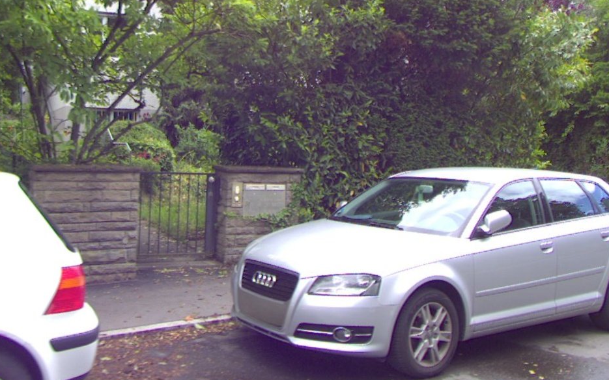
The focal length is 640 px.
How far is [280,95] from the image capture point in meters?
8.05

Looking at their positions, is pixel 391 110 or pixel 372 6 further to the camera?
pixel 391 110

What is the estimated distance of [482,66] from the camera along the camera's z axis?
9.67 m

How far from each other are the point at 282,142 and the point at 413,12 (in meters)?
2.42

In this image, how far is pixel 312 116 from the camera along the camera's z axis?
27.6 feet

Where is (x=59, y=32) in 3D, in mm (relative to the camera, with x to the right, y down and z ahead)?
(-2569, -1598, 6390)

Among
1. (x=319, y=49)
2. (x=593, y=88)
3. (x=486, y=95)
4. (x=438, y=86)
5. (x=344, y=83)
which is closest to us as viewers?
(x=319, y=49)

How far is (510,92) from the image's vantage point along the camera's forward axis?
33.2 ft

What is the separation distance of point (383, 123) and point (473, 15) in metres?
1.86

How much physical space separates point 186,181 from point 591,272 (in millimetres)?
8279

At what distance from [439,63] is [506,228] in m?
4.50

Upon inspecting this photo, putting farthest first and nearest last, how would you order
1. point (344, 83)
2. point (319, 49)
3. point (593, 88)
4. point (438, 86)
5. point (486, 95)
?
point (593, 88)
point (486, 95)
point (438, 86)
point (344, 83)
point (319, 49)

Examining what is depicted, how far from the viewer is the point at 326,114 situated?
848cm

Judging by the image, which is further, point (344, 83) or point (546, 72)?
point (546, 72)

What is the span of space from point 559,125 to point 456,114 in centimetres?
713

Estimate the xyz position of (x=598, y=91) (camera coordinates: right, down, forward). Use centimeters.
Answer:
(633, -210, 1508)

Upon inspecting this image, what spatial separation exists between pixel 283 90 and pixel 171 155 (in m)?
6.32

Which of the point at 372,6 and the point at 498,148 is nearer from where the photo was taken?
the point at 372,6

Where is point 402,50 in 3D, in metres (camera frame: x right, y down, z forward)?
(1.33, -1.87, 9.13)

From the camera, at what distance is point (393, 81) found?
9231mm

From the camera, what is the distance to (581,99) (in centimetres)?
1555

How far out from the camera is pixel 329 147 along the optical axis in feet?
28.3

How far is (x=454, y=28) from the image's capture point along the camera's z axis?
29.4 feet
